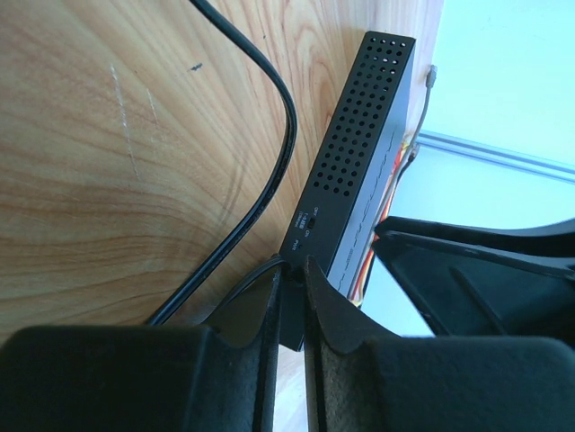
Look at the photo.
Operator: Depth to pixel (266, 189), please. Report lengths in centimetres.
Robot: 12.2 centimetres.
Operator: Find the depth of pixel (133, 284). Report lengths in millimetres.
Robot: 77 millimetres.
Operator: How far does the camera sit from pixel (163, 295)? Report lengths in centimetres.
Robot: 8.9 centimetres.
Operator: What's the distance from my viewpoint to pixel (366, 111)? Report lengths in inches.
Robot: 6.6 inches.
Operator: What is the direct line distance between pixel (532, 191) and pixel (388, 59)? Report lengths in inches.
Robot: 30.0 inches.
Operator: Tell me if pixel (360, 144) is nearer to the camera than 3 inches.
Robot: No.
